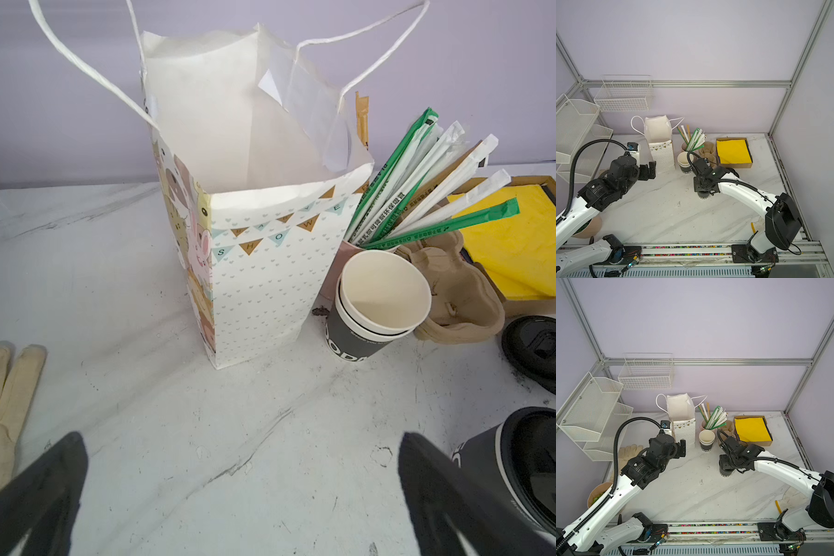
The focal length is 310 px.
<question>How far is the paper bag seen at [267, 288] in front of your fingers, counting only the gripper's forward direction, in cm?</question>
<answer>18.1 centimetres</answer>
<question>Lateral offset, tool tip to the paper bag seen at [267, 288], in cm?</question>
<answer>right: 2.2 centimetres</answer>
